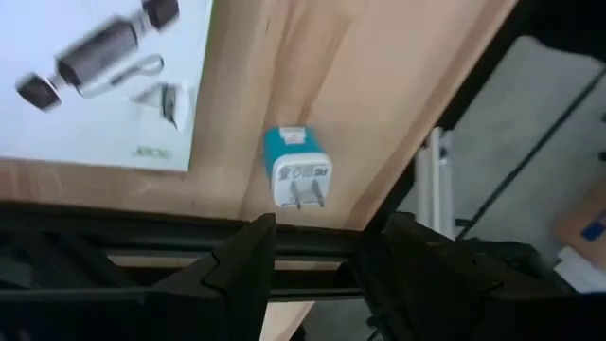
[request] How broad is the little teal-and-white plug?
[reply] 1.4 inches
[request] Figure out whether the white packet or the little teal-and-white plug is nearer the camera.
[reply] The white packet
